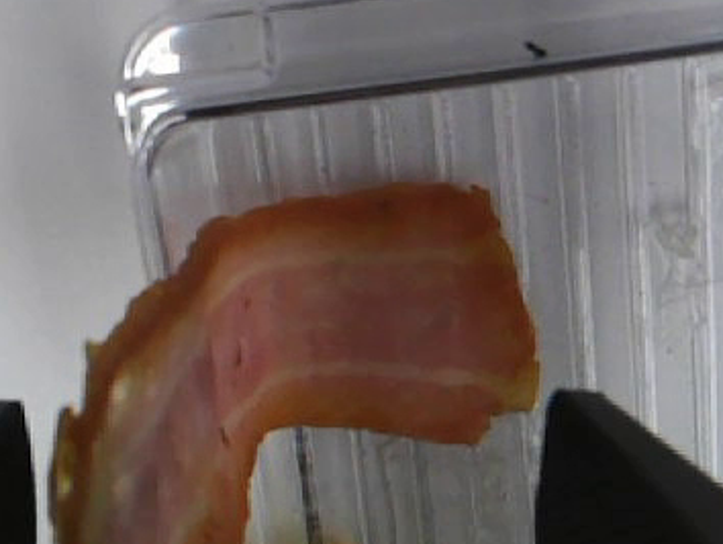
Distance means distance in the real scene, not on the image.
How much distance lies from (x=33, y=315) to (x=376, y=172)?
0.228 ft

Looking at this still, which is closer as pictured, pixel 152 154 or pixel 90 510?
pixel 90 510

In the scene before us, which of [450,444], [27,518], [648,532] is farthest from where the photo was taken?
[450,444]

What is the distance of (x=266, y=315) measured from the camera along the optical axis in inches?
7.05

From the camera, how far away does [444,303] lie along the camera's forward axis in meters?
0.188

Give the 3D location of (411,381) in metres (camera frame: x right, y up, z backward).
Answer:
(0.009, -0.020, -0.192)

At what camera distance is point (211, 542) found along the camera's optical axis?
13.9cm

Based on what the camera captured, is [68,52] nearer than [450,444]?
Yes

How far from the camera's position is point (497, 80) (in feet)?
0.597

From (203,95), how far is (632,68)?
0.253ft

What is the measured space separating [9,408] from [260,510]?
0.318ft

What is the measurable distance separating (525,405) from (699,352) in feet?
0.116

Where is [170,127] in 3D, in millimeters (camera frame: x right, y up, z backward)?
(-34, 26, -179)

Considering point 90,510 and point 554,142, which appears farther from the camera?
point 554,142

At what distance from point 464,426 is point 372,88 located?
2.62 inches

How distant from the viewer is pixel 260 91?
178 mm

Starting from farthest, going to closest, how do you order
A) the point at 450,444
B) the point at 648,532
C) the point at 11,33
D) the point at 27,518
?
the point at 450,444 > the point at 11,33 > the point at 27,518 > the point at 648,532

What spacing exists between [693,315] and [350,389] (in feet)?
0.219

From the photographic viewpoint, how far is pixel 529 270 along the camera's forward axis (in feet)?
0.633

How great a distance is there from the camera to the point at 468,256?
7.33 inches

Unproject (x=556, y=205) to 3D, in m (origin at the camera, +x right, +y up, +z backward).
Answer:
(0.036, 0.012, -0.190)

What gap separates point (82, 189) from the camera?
0.180 meters

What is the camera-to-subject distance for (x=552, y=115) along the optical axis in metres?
0.185
